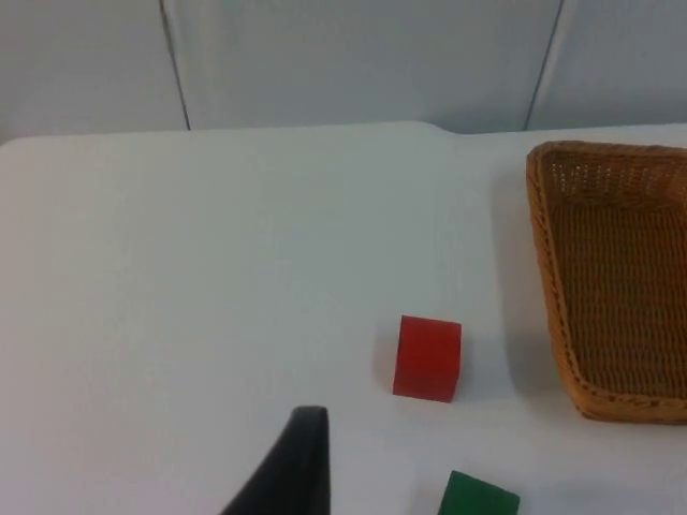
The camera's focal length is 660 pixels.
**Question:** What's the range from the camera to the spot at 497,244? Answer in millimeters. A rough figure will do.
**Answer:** Somewhere near 653 mm.

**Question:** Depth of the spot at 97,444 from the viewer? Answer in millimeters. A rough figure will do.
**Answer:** It's roughly 516 mm from the lens.

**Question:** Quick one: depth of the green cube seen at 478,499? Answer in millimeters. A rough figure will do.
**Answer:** 448 mm or so.

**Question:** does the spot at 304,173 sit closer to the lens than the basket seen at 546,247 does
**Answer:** No.

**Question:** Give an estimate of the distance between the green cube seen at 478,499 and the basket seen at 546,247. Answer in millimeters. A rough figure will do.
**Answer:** 226 mm

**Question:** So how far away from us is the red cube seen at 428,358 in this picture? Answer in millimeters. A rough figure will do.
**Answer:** It's about 513 mm away.

